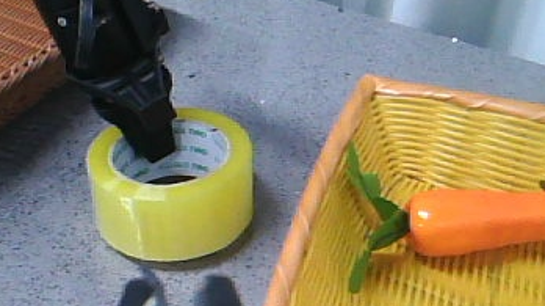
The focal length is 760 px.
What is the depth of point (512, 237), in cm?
46.9
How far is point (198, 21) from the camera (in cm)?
75.6
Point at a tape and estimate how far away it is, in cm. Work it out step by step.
Position in the image: (173, 209)
Edge pixels: (92, 187), (251, 182)
Size in pixels = √((251 − 92)² + (187 − 182)²) = 159 px
Physical size ≈ 10.3 cm
Distance = focal length × physical size / size in pixels = 760 × 10.3 / 159 = 49.2 cm
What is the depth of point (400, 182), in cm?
53.8
